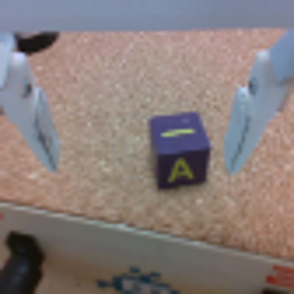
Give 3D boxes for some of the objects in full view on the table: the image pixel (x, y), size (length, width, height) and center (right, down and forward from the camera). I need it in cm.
1. purple letter cube: [180, 141], [3.5, 3.4, 3.7], [2.0, 0.4, 24.7] cm

